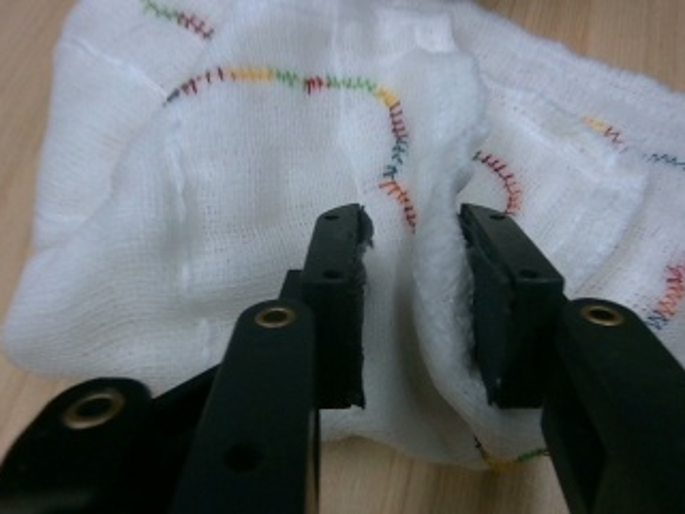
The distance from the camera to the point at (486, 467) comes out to 10.2 cm.
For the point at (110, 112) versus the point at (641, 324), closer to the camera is the point at (641, 324).
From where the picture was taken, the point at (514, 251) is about 8.4 cm away.
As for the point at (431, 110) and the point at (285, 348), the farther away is the point at (431, 110).
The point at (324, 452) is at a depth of 11.5 cm.
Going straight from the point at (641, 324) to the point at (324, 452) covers 7.8 cm.
